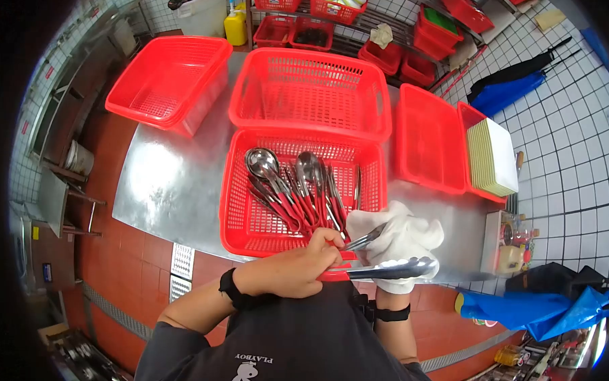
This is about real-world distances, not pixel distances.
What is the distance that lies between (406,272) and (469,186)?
2.073ft

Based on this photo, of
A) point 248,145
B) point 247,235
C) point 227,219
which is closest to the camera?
point 227,219

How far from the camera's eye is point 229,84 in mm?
664

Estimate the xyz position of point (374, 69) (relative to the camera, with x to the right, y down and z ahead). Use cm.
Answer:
(23.3, -42.8, 60.9)

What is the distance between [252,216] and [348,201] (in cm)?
30.1

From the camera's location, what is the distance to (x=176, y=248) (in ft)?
4.26

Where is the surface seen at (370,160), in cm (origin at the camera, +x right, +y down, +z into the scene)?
(19.9, -9.2, 60.5)

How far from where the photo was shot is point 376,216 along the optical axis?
34.1 centimetres

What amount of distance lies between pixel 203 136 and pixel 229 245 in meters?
0.41

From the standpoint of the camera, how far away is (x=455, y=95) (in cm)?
133.1

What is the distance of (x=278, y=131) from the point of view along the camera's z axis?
21.78 inches

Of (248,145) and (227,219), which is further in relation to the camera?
(248,145)

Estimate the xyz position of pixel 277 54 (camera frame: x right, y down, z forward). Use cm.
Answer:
(-9.8, -45.1, 57.7)

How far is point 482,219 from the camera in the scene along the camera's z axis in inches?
28.12

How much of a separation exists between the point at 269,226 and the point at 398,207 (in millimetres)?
398

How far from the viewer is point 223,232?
18.72 inches

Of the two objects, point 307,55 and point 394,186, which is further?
point 394,186

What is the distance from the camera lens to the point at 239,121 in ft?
1.67

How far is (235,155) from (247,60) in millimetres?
308

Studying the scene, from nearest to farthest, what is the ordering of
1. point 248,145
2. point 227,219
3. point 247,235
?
point 227,219 → point 247,235 → point 248,145

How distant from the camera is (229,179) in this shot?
19.91 inches

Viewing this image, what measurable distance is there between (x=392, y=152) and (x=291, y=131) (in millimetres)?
399

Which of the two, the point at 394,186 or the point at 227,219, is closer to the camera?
the point at 227,219
